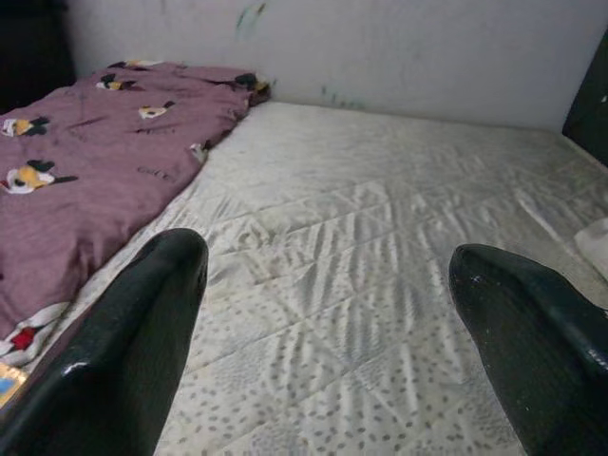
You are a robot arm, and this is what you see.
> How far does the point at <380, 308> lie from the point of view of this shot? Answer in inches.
About 22 inches
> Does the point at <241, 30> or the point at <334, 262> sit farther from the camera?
The point at <241, 30>
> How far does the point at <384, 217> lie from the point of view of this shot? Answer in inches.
About 31 inches
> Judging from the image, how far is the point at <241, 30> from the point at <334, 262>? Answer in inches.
About 41 inches
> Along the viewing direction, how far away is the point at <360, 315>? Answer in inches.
About 22 inches
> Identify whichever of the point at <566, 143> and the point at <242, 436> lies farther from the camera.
The point at <566, 143>
